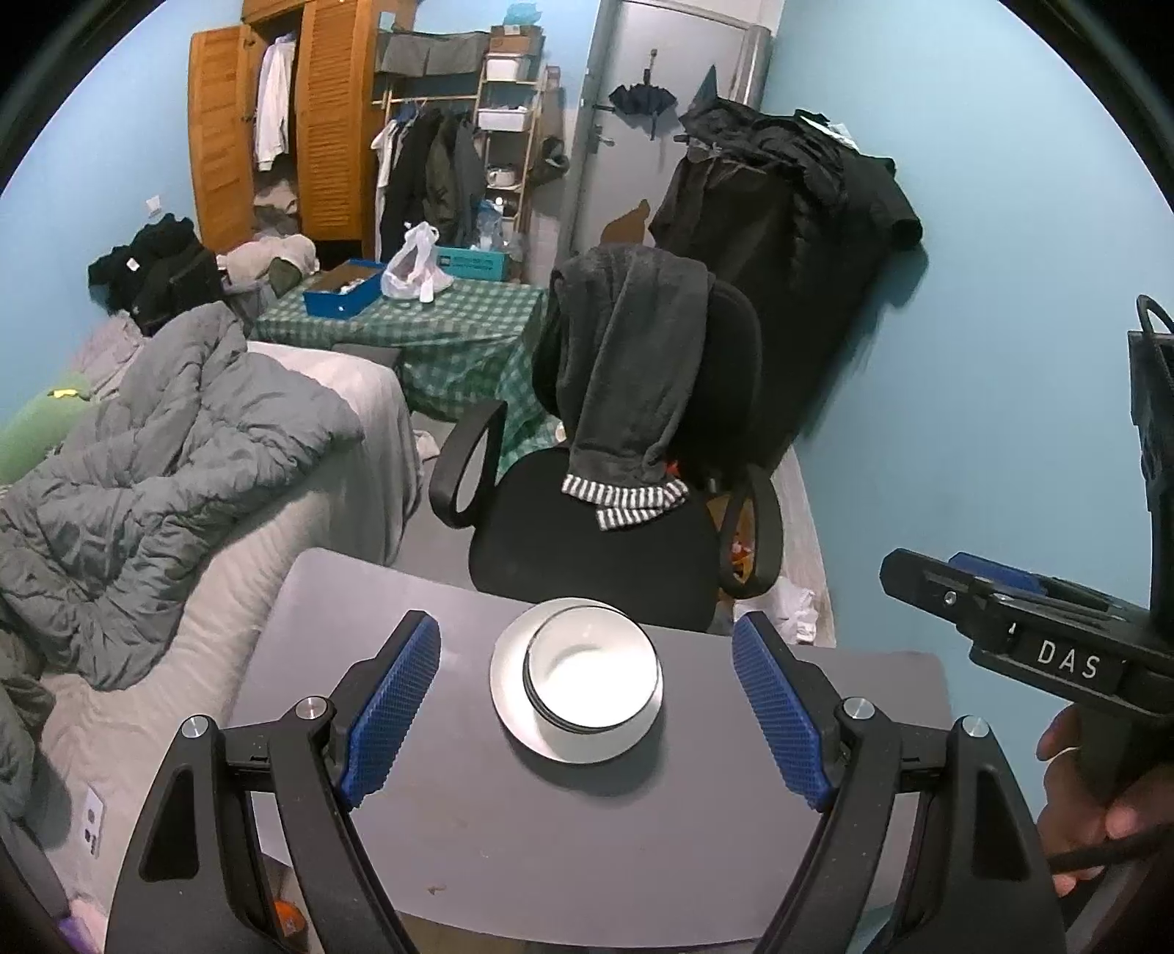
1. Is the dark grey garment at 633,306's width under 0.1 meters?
no
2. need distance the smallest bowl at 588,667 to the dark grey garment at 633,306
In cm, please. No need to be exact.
62 centimeters
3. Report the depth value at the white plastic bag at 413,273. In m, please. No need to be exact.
1.44 meters
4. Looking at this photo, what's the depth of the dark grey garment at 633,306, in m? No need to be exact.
0.73 meters
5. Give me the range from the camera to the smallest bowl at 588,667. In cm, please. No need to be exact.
34 centimeters
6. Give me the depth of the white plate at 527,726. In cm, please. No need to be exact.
36 centimeters
